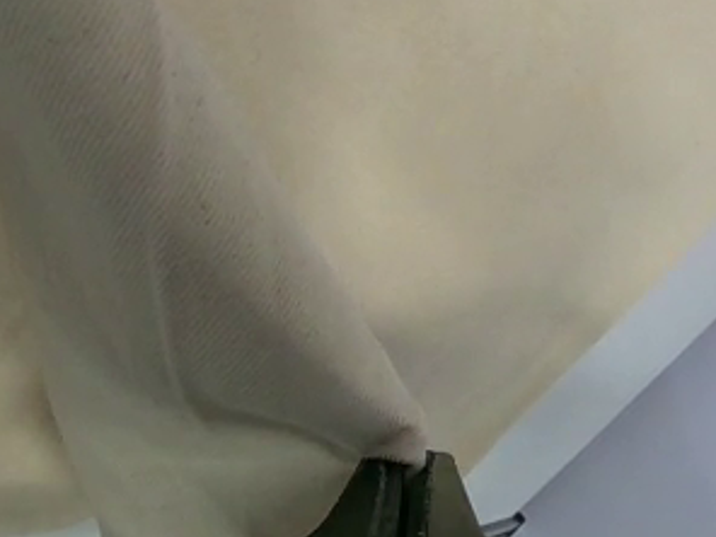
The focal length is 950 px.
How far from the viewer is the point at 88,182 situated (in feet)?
0.48

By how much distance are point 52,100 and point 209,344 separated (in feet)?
0.15

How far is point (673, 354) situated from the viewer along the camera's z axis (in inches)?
31.36

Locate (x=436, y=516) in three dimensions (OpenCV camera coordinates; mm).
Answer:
(9, 29, 108)

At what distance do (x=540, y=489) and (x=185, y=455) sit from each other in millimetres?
757

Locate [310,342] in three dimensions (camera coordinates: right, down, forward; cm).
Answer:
(-0.7, 1.2, 15.2)

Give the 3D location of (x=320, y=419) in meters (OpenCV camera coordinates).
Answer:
(-0.006, 0.026, 0.161)

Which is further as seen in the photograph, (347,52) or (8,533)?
(8,533)

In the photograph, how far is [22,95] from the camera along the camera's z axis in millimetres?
141

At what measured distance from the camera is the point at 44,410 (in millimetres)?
232

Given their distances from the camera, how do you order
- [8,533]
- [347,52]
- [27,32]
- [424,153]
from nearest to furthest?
[27,32] → [347,52] → [424,153] → [8,533]

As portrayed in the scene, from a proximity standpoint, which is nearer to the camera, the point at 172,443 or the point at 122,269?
the point at 122,269

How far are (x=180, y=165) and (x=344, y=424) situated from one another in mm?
50

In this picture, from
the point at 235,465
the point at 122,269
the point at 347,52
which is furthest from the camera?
the point at 347,52

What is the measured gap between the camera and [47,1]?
13.2cm

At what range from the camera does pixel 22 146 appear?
0.503ft

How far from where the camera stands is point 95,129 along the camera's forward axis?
140mm

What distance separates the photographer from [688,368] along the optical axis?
0.85 m

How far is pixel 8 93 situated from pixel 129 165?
20mm

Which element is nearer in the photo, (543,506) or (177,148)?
(177,148)

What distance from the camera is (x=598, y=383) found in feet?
2.25

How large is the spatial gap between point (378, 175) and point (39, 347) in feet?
0.29

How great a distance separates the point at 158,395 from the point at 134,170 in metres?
0.05
